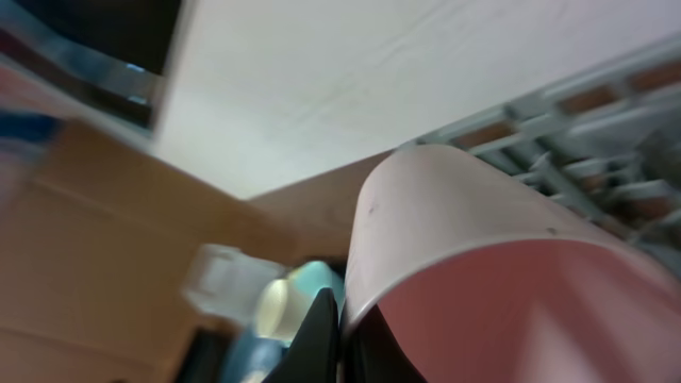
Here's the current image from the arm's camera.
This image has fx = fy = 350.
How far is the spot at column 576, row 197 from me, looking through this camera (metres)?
The range from the camera to the spot at column 576, row 197 is 0.245 m.

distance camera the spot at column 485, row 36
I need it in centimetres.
In this image, the depth of the spot at column 485, row 36 is roughly 32.7 cm.

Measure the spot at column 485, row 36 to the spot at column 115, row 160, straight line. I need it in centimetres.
Taking depth into account, the spot at column 485, row 36 and the spot at column 115, row 160 are 117.1 cm apart.

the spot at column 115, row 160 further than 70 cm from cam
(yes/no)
Yes

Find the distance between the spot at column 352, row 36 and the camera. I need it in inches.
The distance between the lens and the spot at column 352, row 36 is 15.2 in.

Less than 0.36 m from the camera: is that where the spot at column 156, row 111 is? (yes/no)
No

